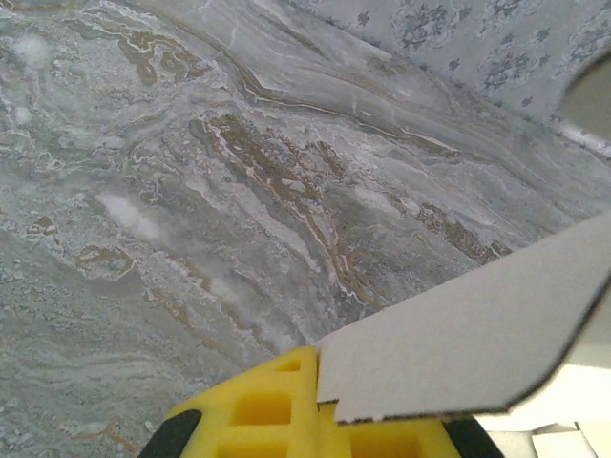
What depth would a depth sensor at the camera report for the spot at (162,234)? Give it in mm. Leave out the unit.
182
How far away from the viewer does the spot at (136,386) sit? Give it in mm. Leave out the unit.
146
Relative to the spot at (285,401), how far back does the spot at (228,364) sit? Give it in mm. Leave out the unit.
97
